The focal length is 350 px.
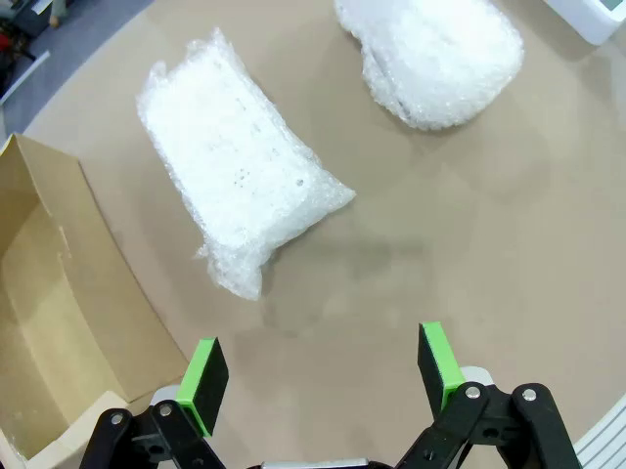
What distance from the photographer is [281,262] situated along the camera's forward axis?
25.5 cm

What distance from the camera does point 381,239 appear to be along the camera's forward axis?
0.246 metres

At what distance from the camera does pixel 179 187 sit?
214 millimetres

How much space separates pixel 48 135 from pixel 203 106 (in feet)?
0.823

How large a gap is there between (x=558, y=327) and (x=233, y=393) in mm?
254

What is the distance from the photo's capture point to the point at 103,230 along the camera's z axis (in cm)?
27.0

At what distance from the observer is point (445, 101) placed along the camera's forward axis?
187 mm

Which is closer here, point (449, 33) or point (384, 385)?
point (449, 33)

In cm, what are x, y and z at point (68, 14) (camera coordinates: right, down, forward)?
(-168.9, -154.7, 162.9)

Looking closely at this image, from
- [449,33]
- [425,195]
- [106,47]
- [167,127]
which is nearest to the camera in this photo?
[449,33]

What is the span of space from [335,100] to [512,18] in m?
0.191

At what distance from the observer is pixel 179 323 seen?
0.263 m

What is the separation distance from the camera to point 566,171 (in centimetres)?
22.8

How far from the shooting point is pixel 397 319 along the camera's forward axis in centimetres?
23.9

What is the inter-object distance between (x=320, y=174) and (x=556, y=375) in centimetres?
23.1

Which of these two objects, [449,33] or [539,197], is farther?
[539,197]

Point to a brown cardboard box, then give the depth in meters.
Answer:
(50,322), 0.282 meters

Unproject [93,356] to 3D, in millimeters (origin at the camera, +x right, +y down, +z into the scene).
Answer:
(-205, 107, 270)
